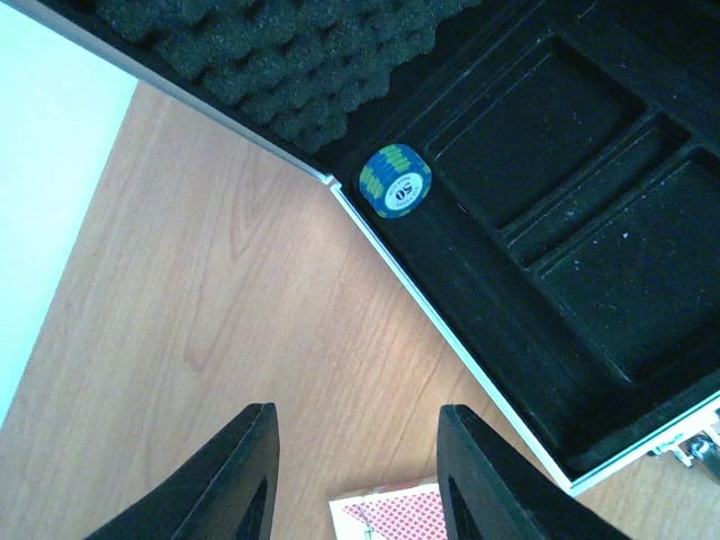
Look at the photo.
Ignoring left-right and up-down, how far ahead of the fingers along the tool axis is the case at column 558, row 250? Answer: about 13.6cm
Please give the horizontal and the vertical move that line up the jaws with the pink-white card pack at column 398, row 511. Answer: right 2.2cm and down 14.4cm
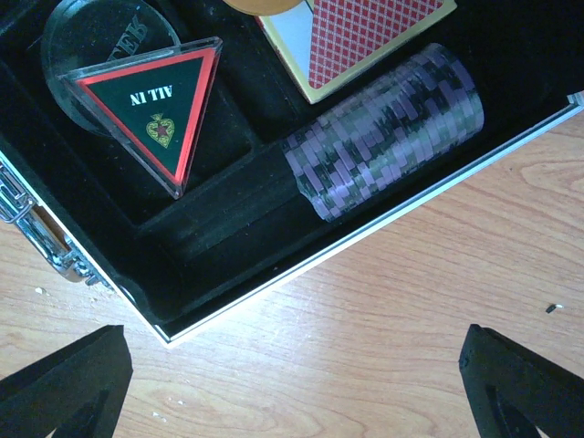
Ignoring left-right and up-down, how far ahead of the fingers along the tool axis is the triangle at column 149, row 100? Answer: about 8.6cm
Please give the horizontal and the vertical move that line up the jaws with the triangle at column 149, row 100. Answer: left 6.4cm and up 5.1cm
